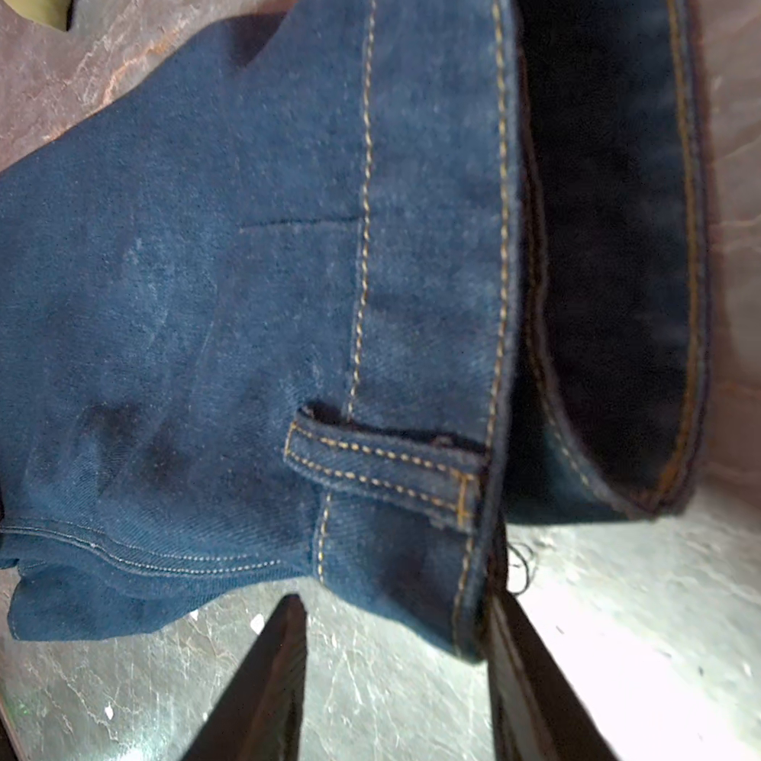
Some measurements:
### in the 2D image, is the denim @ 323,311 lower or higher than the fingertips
In the 2D image, the denim @ 323,311 appears higher than the fingertips.

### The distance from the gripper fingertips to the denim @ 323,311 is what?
It's 3 in.

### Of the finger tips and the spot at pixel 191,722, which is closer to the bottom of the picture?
The spot at pixel 191,722 is nearer the bottom of the picture than the finger tips.

